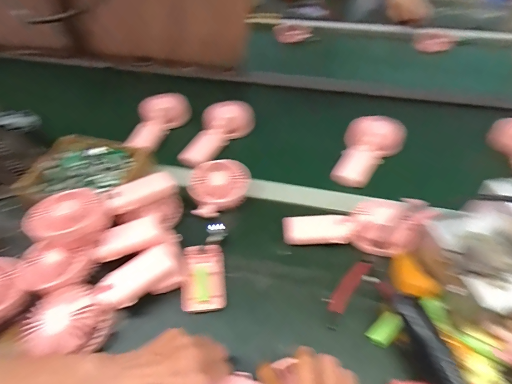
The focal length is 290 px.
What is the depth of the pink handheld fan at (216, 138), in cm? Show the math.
Opposite edges: (177, 158), (251, 106)
True size ≈ 19.0 cm
Size in the image = sqrt((251 - 177)^2 + (158 - 106)^2) = 90 px
Depth = focal length * true size / size in the image = 290 * 19.0 / 90 = 61.2 cm
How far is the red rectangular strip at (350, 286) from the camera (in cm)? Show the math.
Opposite edges: (363, 261), (331, 312)
True size ≈ 8.5 cm
Size in the image = sqrt((363 - 331)^2 + (312 - 261)^2) = 60 px
Depth = focal length * true size / size in the image = 290 * 8.5 / 60 = 41.1 cm
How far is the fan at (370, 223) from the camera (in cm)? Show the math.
Opposite edges: (283, 219), (437, 215)
True size ≈ 23.9 cm
Size in the image = sqrt((437 - 283)^2 + (219 - 215)^2) = 154 px
Depth = focal length * true size / size in the image = 290 * 23.9 / 154 = 45.0 cm
